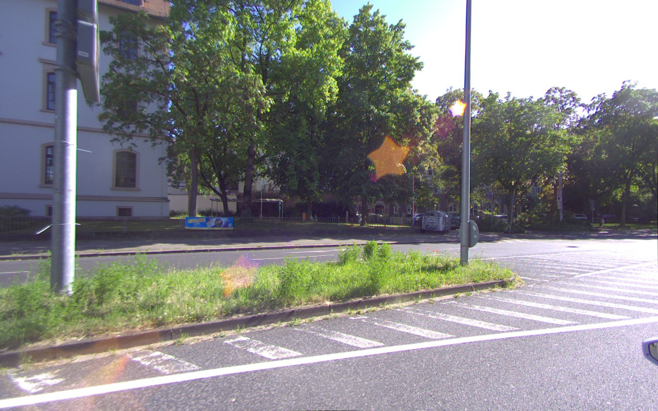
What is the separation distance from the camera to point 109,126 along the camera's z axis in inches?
683

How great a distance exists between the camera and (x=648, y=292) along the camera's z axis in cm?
622

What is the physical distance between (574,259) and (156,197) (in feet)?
73.9

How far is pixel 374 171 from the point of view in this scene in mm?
23260

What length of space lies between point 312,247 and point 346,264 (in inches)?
299

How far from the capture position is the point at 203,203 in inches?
1833

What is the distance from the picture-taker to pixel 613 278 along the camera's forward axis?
734 centimetres

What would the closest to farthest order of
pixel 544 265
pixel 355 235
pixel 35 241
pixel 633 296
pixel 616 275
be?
1. pixel 633 296
2. pixel 616 275
3. pixel 544 265
4. pixel 35 241
5. pixel 355 235

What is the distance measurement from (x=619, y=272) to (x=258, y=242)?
12625 millimetres

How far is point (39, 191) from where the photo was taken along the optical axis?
19454mm

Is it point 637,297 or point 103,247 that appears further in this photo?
point 103,247

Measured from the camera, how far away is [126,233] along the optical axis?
16499mm

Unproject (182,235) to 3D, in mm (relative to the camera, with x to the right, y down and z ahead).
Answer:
(-7761, 1365, 17618)

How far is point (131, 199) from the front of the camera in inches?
852

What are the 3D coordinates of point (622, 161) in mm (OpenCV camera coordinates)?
(29077, -4485, 33691)

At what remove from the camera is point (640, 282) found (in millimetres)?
7037

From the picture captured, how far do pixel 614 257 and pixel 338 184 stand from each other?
1729 centimetres

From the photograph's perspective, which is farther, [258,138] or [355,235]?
[355,235]

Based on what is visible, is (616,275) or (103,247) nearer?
(616,275)

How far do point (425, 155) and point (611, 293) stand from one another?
20.0 m

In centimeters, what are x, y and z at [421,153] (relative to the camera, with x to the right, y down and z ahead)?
(671, -392, 2508)

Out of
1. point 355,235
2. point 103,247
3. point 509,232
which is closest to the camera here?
point 103,247

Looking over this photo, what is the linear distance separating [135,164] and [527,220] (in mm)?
38468
